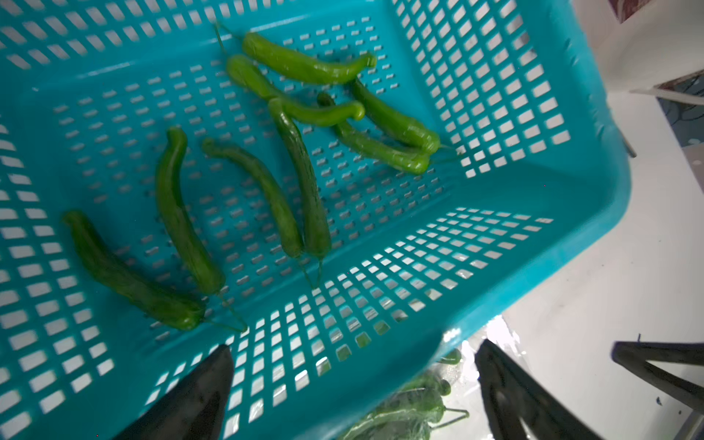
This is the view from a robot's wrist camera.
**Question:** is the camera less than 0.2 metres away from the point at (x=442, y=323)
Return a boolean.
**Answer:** true

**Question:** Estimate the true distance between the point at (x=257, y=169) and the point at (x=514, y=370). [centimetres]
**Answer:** Estimated: 17.5 centimetres.

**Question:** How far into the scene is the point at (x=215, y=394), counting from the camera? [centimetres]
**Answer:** Depth: 8.3 centimetres.

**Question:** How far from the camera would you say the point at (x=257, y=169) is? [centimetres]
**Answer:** Roughly 17.9 centimetres from the viewpoint.

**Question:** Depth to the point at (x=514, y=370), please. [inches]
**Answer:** The depth is 3.0 inches.

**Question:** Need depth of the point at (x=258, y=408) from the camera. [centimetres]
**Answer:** Somewhere near 11.1 centimetres.

